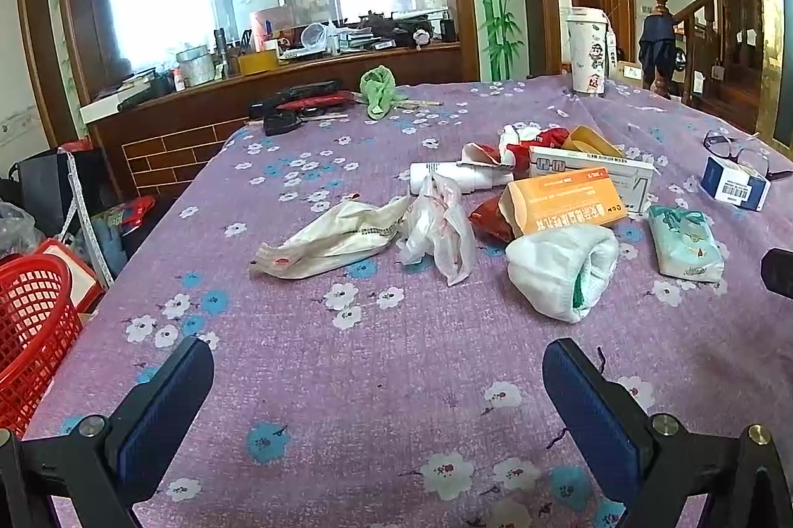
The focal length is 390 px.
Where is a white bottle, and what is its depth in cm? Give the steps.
Position in the image: (470, 176)
Opposite edges: (409, 178), (512, 176)
Size in pixels = sqrt((512 - 409)**2 + (178 - 176)**2) = 103 px
Physical size ~ 10.0 cm
Depth = focal length * physical size / size in pixels = 390 * 10.0 / 103 = 37.9 cm
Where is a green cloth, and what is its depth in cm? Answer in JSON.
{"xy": [375, 82], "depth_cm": 71.6}
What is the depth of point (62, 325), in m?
0.228
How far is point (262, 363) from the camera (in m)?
0.214
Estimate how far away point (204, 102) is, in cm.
97.1
